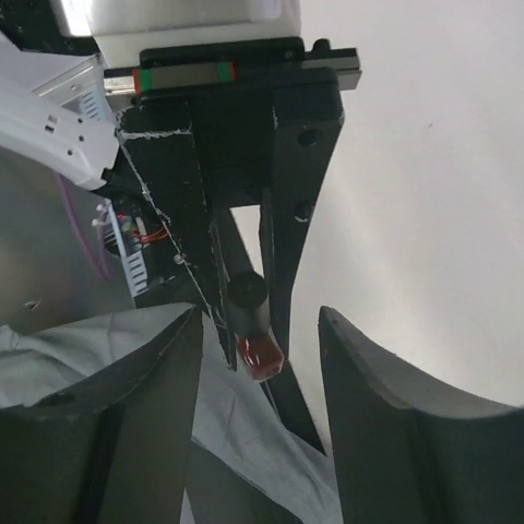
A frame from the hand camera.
Is the gripper going to be short of the grey cloth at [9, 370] even after moving 50 millimetres in the direction it points? Yes.
Could you work out how far sideways the hand has to go to line up with the grey cloth? I need it in mm. Answer in a sentence. For the fingers to line up with the grey cloth, the hand should shift 284 millimetres to the left.
